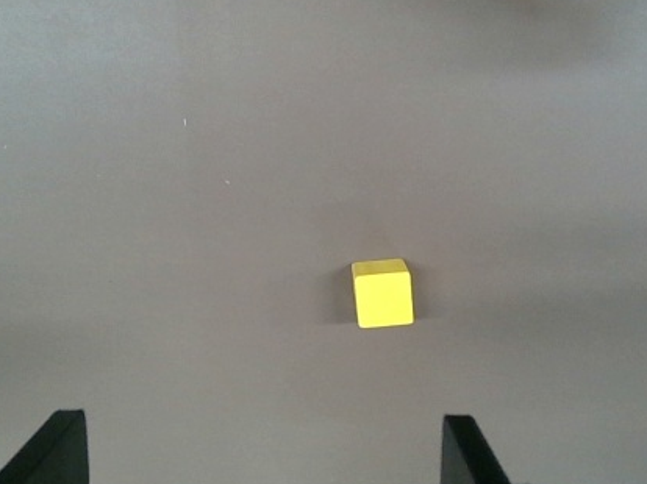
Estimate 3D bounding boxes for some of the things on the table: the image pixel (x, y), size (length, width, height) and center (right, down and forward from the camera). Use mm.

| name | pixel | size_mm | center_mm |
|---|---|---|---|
| yellow cube | [383, 291] | [51, 50, 51] | [54, 45, 568] |

